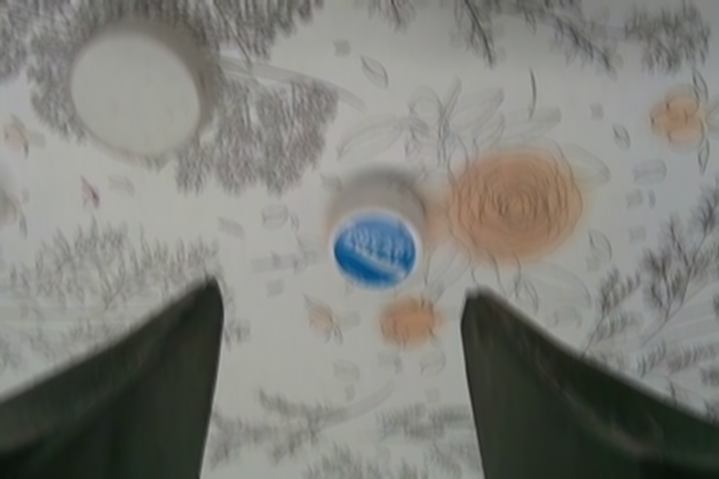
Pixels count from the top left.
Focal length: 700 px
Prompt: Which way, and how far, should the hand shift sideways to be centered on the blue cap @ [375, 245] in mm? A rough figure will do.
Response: right: 10mm

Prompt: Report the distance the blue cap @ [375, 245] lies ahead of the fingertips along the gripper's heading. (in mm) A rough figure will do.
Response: 43mm

